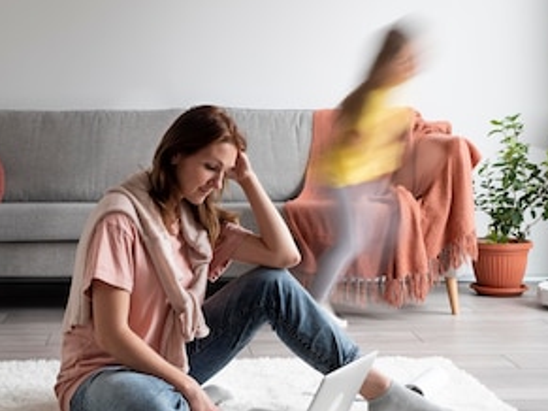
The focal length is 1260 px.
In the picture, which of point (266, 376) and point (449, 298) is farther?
point (449, 298)

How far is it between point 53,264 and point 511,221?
2.06 metres

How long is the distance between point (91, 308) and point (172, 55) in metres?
3.41

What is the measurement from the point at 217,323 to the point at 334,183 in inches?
47.6

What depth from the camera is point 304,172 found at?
5.82 meters

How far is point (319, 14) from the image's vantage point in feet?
20.1

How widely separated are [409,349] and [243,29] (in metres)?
2.26

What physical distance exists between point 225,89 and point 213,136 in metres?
3.44

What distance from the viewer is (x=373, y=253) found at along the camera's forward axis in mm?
5112

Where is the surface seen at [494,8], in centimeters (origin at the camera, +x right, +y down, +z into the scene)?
(105, -94, 617)

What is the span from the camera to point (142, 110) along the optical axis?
5.93 m

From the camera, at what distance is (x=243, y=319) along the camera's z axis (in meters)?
3.06

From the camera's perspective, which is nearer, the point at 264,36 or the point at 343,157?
the point at 343,157

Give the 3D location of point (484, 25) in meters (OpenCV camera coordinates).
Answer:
(1.01, -0.86, 6.17)

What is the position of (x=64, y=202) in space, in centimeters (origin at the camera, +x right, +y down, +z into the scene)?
(-95, -1, 567)

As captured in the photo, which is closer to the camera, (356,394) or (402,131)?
(356,394)

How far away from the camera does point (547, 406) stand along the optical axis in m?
3.50

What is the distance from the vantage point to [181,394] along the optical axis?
283 cm

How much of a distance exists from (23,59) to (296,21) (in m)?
1.33

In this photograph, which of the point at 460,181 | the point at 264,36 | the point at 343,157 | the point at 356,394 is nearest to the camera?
the point at 356,394

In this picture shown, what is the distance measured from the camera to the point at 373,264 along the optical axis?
5.10 meters

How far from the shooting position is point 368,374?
10.5ft

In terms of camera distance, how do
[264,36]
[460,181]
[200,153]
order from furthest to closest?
1. [264,36]
2. [460,181]
3. [200,153]
